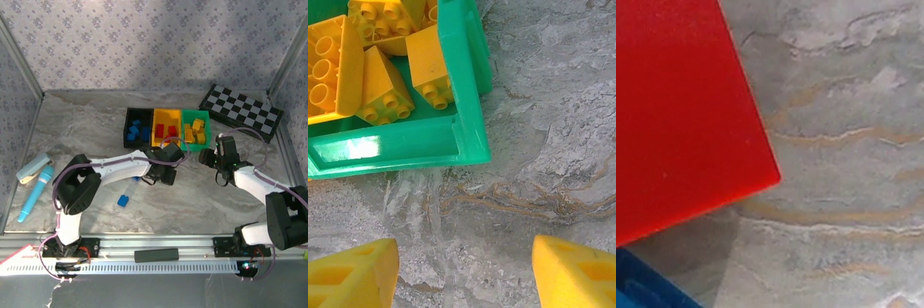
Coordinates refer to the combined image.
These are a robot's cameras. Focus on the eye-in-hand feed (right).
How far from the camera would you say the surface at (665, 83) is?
Maybe 8.8 centimetres.
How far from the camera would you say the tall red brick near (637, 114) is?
Maybe 8.7 centimetres.
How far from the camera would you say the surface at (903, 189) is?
Maybe 13.2 centimetres.
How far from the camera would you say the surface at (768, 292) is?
Maybe 12.7 centimetres.
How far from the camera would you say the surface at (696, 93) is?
Maybe 8.9 centimetres.
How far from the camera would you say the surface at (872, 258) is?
Maybe 13.1 centimetres.
